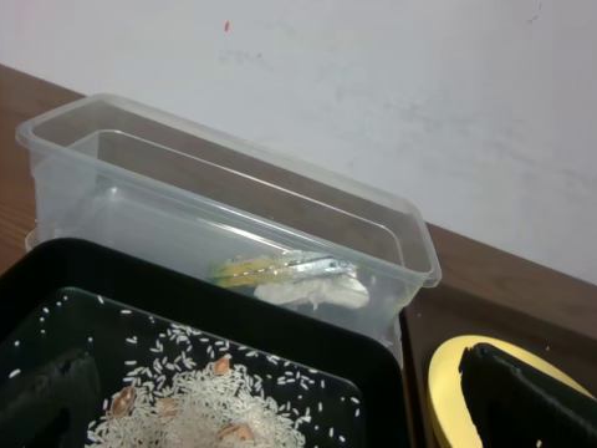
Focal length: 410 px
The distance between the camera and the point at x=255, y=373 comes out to 0.286 m.
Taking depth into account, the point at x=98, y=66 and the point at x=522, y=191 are 0.638 m apart.
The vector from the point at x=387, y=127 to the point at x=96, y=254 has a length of 0.422 m.
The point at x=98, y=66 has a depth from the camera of 0.577 m.
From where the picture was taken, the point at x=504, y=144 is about 0.560 m away.
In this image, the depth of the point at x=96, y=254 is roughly 0.280 m.
